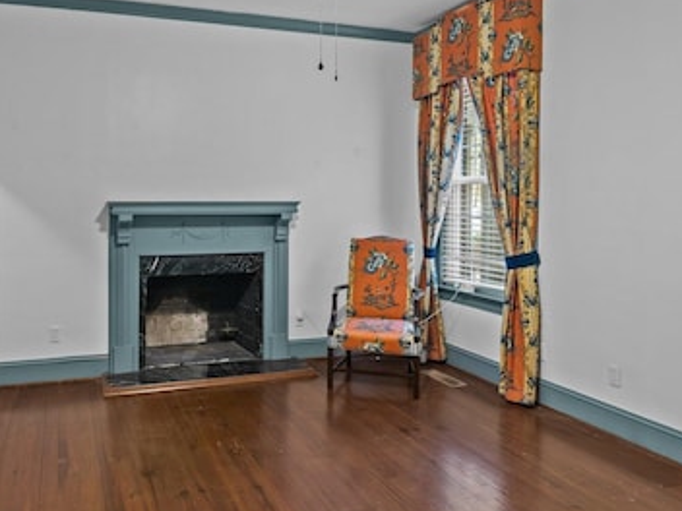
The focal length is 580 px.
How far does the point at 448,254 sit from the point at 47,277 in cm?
315

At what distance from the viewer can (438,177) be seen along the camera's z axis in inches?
187

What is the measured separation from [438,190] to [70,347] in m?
3.05

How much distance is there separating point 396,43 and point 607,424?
3.22m

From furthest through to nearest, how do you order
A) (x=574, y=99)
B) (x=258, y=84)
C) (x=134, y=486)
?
(x=258, y=84) > (x=574, y=99) > (x=134, y=486)

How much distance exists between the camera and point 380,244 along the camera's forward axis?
15.0 feet

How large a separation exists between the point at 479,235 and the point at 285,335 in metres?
1.69

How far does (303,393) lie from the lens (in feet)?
13.4

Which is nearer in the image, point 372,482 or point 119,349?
point 372,482

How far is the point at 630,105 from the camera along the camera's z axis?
348cm

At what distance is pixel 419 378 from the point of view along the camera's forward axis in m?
4.40

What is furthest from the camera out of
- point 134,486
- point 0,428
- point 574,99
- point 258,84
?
point 258,84

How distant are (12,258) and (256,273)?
6.02ft

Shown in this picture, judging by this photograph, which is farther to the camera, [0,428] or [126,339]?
[126,339]

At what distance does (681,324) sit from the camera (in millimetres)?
3364

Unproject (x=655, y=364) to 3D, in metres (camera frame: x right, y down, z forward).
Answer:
(1.64, 0.56, 3.50)

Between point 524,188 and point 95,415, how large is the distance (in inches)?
122

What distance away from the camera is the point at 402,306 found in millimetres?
4490

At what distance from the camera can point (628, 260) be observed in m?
3.58

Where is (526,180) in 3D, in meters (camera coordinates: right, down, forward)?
(1.18, -0.50, 4.02)

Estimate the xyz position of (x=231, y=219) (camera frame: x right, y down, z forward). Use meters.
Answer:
(-0.86, -0.28, 4.45)

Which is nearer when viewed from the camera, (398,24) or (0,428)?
(0,428)

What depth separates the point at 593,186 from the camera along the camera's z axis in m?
3.73
